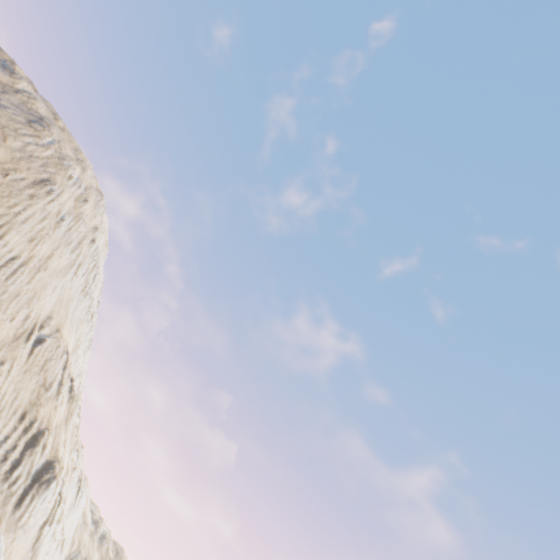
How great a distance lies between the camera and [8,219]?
4625 centimetres

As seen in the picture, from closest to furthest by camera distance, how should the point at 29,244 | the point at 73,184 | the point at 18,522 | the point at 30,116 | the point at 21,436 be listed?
the point at 18,522
the point at 21,436
the point at 29,244
the point at 30,116
the point at 73,184

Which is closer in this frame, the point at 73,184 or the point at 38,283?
the point at 38,283

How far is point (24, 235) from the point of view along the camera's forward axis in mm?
49035

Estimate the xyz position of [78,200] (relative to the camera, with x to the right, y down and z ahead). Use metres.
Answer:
(-34.90, -13.53, 67.64)

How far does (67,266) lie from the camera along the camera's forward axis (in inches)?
2428

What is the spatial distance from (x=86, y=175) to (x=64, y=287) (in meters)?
25.8

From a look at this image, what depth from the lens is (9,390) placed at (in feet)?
134

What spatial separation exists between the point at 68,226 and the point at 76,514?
4999 cm

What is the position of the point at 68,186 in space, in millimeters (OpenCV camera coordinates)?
(-34847, -15133, 64161)

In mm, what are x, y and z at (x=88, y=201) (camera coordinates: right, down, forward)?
(-34764, -13865, 70509)

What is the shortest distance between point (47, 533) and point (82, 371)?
36.5m

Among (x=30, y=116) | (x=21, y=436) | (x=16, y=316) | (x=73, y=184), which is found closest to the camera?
(x=21, y=436)

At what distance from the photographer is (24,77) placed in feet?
229

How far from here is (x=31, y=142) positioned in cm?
5697

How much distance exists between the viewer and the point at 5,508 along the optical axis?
116 feet

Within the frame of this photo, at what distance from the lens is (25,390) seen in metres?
43.7

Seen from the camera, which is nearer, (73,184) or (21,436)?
(21,436)

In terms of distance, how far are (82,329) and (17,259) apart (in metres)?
27.0

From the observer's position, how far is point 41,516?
39.3 m

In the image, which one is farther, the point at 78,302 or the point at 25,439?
the point at 78,302

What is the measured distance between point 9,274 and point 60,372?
14468 millimetres

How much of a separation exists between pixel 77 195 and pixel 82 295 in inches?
660
